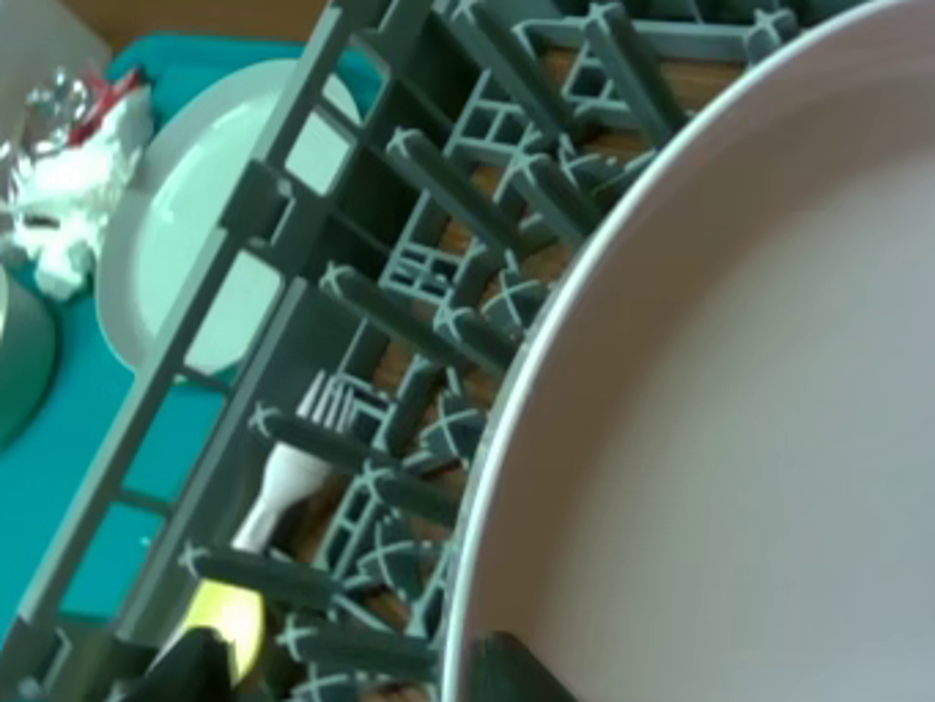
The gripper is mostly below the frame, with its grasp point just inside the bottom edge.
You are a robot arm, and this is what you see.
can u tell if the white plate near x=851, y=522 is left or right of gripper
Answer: Right, I think.
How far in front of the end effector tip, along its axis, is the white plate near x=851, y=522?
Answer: Around 4.4 cm forward.
